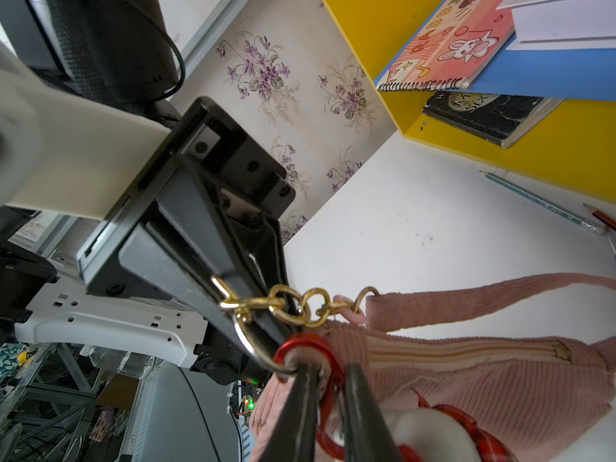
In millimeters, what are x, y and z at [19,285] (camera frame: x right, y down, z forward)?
(-313, 56, 305)

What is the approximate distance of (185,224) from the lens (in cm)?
11.1

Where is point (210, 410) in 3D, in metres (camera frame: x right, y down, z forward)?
(-0.199, 0.348, 0.553)

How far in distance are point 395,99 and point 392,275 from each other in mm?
340

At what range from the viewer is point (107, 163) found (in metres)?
0.115

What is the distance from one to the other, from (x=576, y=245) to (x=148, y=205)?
15.39 inches

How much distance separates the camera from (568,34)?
0.226m

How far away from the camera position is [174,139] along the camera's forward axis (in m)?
0.130

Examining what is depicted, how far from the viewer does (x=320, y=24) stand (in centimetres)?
52.3

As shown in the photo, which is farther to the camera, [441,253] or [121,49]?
[441,253]

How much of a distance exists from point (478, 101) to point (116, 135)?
0.525 meters

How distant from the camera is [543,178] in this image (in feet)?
1.028

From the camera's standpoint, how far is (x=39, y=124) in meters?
0.081

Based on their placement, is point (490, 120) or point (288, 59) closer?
point (490, 120)

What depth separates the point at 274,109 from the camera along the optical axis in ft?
1.906

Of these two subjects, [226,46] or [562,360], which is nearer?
[562,360]

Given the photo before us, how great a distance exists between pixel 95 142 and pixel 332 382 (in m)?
0.120
